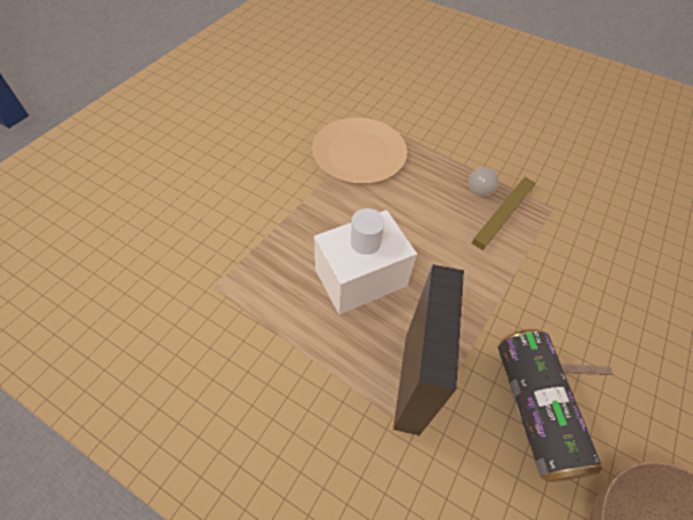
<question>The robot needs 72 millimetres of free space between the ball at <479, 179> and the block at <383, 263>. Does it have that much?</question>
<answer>Yes</answer>
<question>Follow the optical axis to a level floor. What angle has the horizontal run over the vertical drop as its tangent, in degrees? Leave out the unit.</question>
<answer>34</answer>
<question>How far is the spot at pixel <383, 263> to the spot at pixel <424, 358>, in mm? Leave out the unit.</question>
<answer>156</answer>
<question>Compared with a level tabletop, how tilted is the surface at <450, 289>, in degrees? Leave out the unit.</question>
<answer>0</answer>
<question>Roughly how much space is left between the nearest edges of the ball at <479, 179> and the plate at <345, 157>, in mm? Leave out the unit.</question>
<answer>93</answer>
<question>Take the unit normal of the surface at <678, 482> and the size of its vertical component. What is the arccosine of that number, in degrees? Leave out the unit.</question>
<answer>77</answer>
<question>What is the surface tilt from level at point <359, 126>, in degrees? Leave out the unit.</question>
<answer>17</answer>
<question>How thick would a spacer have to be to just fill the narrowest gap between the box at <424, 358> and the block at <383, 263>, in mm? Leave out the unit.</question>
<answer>55</answer>
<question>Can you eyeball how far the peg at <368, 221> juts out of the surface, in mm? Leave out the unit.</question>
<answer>36</answer>
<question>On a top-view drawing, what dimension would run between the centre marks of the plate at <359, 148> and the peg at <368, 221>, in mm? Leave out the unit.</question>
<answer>211</answer>
